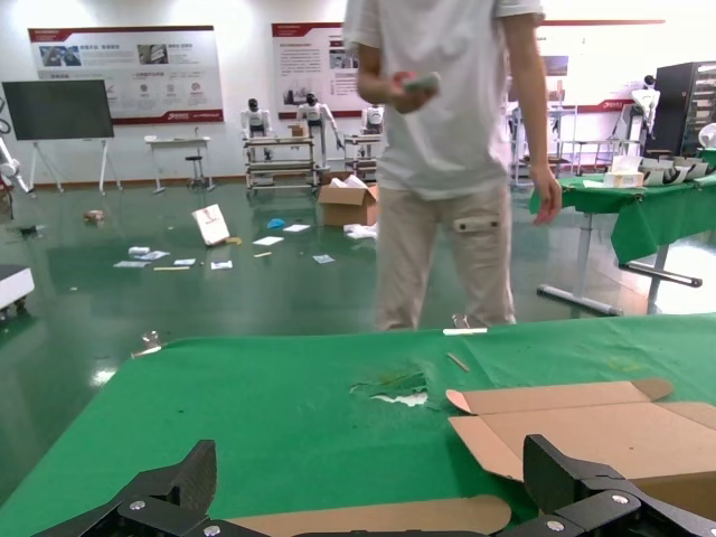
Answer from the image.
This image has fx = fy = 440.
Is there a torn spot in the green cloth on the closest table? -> Yes, the green cloth has a torn spot in it.
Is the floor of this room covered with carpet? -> No, the floor is smooth and shiny, not carpeted.
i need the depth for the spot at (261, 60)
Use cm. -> 738.3
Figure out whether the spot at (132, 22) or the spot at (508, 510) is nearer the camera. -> spot at (508, 510)
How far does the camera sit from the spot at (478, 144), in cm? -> 118.4
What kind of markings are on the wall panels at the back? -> Printed text and pictures with red bands
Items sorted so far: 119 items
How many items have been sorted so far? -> 119 items
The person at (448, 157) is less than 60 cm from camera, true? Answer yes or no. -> No.
